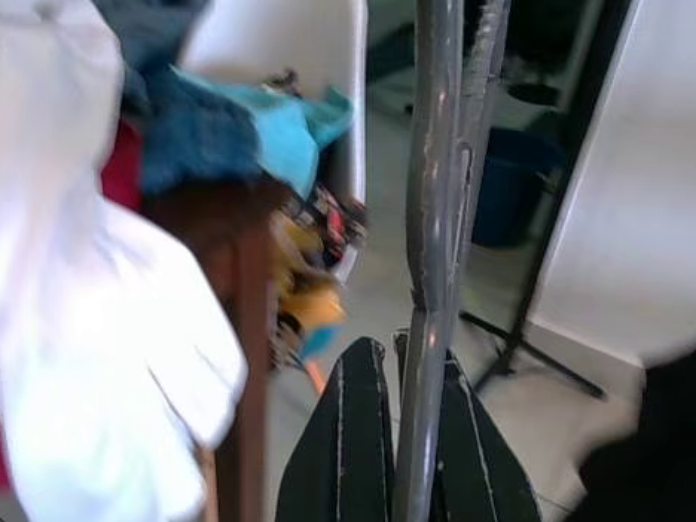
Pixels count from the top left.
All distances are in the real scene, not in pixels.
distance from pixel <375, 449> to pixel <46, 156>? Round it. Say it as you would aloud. eleven inches
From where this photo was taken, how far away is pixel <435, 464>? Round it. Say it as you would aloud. three inches
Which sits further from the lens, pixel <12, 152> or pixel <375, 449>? pixel <12, 152>
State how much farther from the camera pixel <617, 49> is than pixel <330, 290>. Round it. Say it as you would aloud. nine inches
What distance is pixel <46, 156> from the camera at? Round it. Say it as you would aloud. twelve inches
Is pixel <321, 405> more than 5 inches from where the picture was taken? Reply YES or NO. NO
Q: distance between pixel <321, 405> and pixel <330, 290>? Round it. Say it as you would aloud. twenty-nine inches
